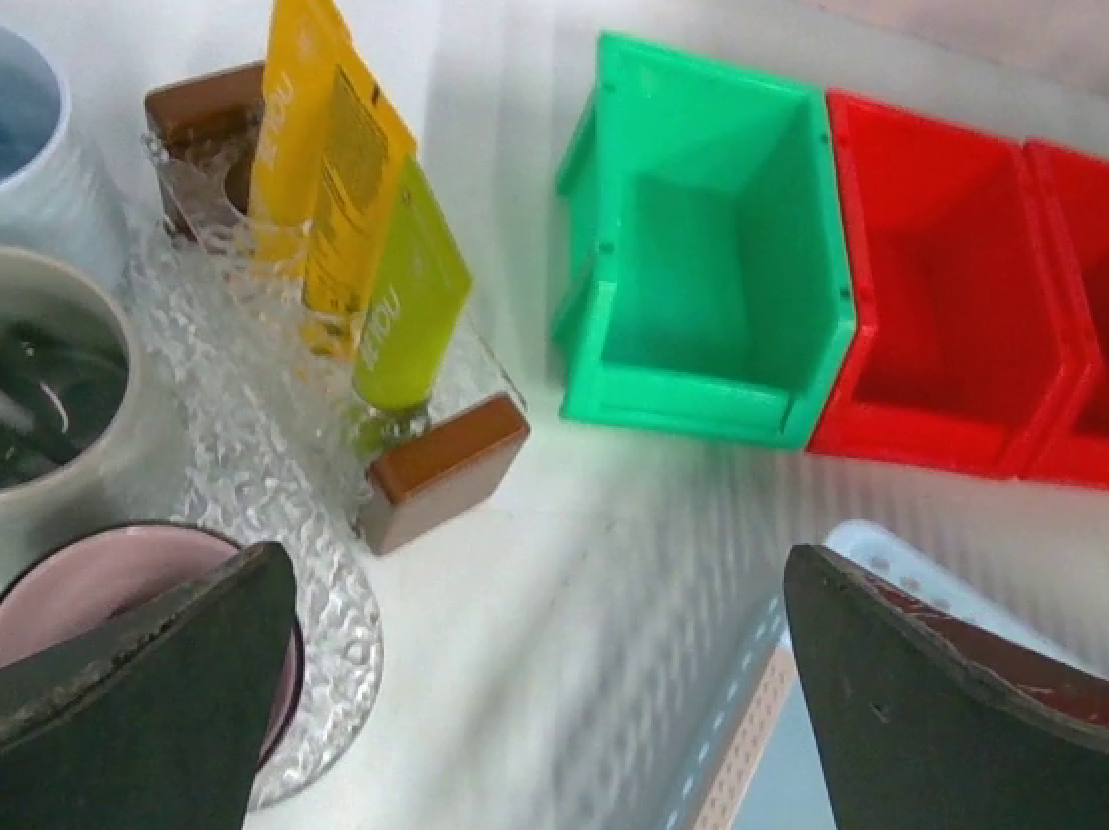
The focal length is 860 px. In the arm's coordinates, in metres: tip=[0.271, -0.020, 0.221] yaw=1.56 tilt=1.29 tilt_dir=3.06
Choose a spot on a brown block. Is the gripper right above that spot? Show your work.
Brown block: pixel (437, 474)
Where the gripper would land: (408, 715)
Error right in the image ≈ -0.003 m
Error up in the image ≈ 0.072 m
Image right, in the arm's axes = (cos(yaw), sin(yaw)) = (cos(1.56), sin(1.56)) = (0.011, 1.000)
Image up, in the arm's axes = (-sin(yaw), cos(yaw)) = (-1.000, 0.011)
Move = error right × image right + error up × image up = -0.003 × (0.011, 1.000) + 0.072 × (-1.000, 0.011) = (-0.072, -0.002) m
Target = tip + move = (0.271, -0.020) + (-0.072, -0.002) = (0.199, -0.022) m
Length of the move = √((-0.072)² + (-0.002)²) = 0.072 m
Lined up (within 0.02 m)? 0.072 ≥ 0.02, so no
